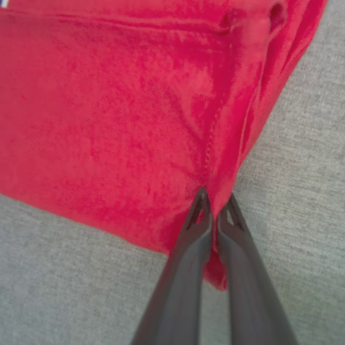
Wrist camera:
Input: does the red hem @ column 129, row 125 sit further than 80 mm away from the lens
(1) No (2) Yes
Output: 2
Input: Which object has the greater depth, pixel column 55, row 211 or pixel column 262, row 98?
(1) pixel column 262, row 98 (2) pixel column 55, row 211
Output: 2
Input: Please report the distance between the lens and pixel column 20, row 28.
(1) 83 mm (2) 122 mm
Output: 2
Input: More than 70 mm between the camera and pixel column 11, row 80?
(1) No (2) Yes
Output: 2
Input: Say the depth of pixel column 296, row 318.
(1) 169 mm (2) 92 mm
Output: 2
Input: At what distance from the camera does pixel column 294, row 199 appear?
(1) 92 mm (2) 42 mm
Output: 1
